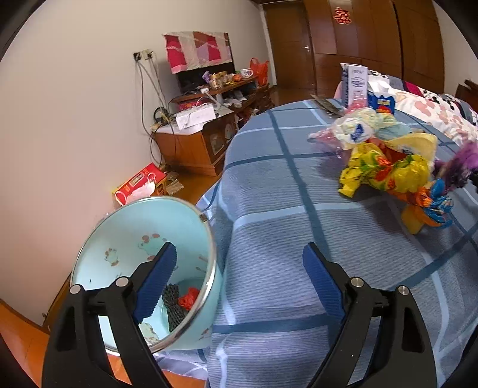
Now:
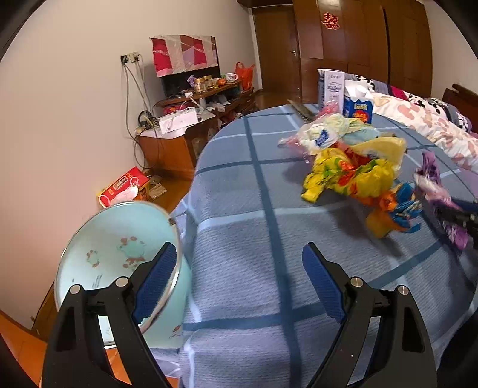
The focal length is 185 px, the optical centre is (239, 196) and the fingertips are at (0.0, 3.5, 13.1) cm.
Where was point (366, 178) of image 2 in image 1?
[404, 173]
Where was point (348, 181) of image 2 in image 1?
[385, 176]
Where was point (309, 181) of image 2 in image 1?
[346, 176]
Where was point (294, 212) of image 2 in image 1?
[333, 208]
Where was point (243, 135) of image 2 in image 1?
[271, 128]
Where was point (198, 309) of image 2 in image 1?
[233, 311]
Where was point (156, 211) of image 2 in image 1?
[183, 207]
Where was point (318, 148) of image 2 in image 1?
[353, 143]
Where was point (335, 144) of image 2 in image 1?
[369, 139]
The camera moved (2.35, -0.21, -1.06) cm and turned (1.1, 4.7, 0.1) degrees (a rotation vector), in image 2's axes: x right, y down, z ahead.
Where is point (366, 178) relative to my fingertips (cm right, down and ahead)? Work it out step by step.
In image 1: (404, 173)
Lens distortion: too large to triangulate
Estimated depth ≈ 13.8 cm
Right of the camera ≈ 11.5 cm
Down from the camera ≈ -1.7 cm
From the fingertips = (right, down, depth) - fingertips = (11.5, -1.7, 13.8) - (0.0, 3.5, 13.1) = (11.5, -5.2, 0.7) cm
If I closed now, would that point be between the fingertips? no
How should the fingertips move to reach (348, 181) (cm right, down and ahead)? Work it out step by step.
In image 1: (385, 176)
Lens distortion: too large to triangulate
Estimated depth ≈ 16.4 cm
Right of the camera ≈ 11.0 cm
Down from the camera ≈ -1.6 cm
From the fingertips = (right, down, depth) - fingertips = (11.0, -1.6, 16.4) - (0.0, 3.5, 13.1) = (11.0, -5.1, 3.3) cm
If I closed now, would that point be between the fingertips? no
